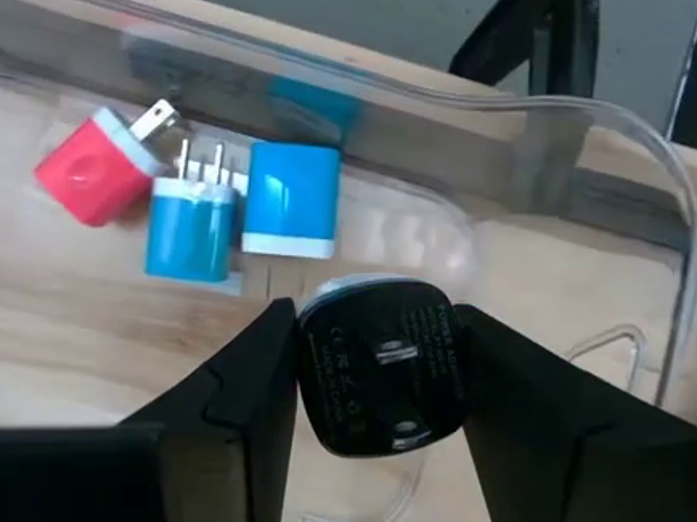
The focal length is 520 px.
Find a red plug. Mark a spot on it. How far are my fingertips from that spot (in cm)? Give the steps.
Where the fingertips would meet: at (377, 325), depth: about 10.9 cm
Red plug: at (97, 171), depth: about 18.1 cm
Ahead = object depth - fingertip depth = 18.1 - 10.9 = 7.2 cm
Right of the fingertips: about -9.0 cm
Down from the fingertips: about -4.1 cm
Straight-line distance = sqrt(ahead^2 + right^2 + down^2) = sqrt(7.2^2 + (-9.0)^2 + (-4.1)^2) = 12.2 cm
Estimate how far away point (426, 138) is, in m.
0.202
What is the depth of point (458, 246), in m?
0.218
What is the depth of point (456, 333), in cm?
9.4
